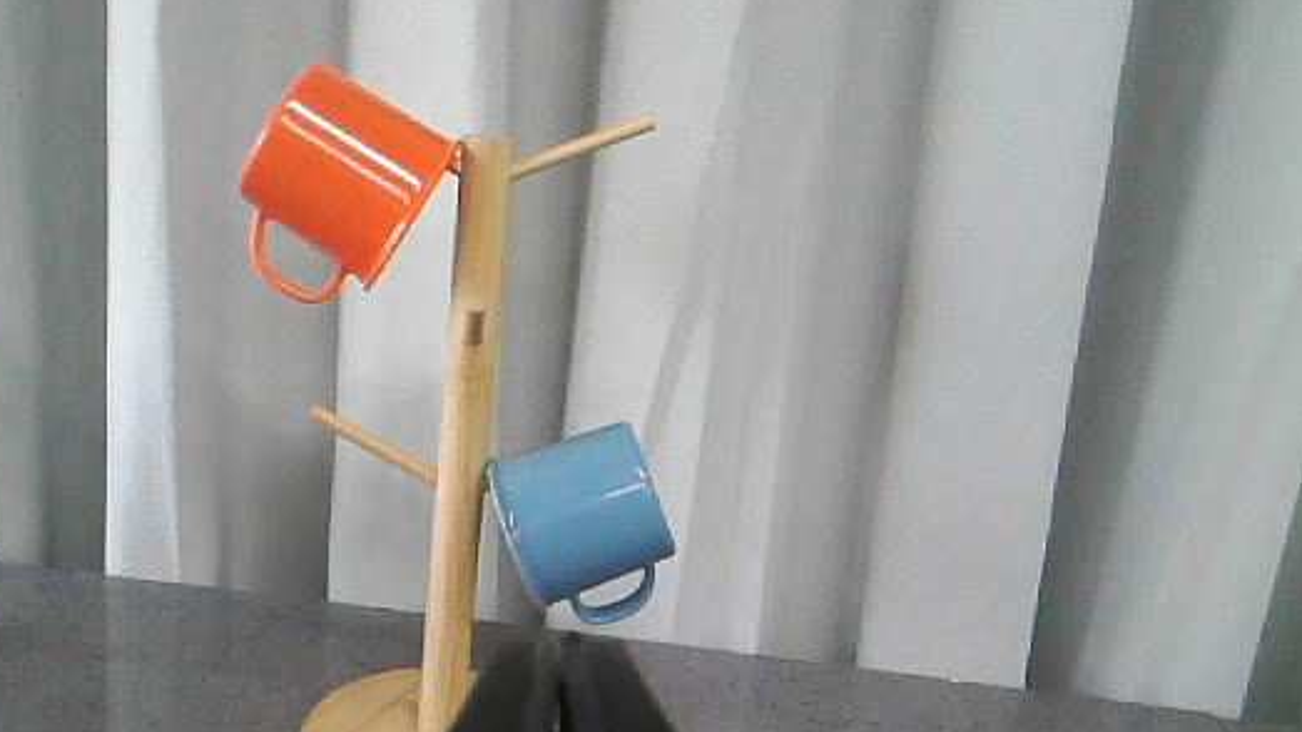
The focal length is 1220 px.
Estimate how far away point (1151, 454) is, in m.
0.66
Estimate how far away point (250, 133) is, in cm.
68.0
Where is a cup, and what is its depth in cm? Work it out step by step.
Pixel: (578, 511)
Edges: (512, 554), (659, 505)
Size in pixels = sqrt((659 - 512)^2 + (554 - 505)^2) = 155 px
True size: about 6.7 cm
Depth = focal length * true size / size in pixels = 1220 * 6.7 / 155 = 52.7 cm
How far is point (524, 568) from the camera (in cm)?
52.2
